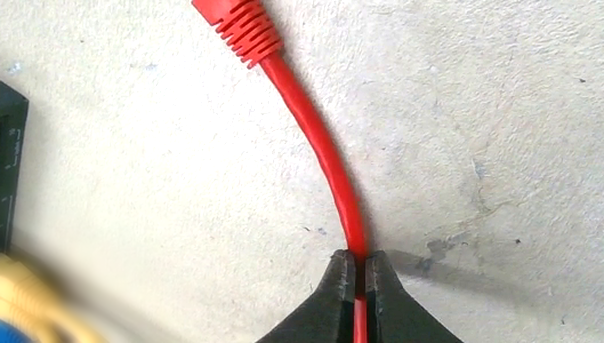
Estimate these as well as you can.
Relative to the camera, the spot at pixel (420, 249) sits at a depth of 6 in.
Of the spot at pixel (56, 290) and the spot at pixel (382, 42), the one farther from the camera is the spot at pixel (56, 290).
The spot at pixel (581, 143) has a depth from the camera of 4 in.
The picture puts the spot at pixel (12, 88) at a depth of 7 in.
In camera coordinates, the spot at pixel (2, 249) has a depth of 9 in.
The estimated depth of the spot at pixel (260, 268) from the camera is 7 in.
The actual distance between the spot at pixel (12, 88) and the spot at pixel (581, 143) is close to 7 in.
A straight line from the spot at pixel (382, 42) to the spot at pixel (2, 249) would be 7 in long.
